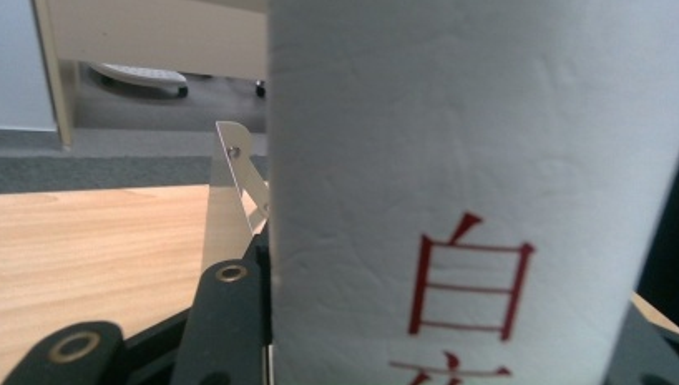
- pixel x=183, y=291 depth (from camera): 31.0 cm.
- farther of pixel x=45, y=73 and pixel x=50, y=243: Pixel x=45, y=73.
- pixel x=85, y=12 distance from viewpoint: 110.5 cm.
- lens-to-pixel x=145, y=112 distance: 156.6 cm.
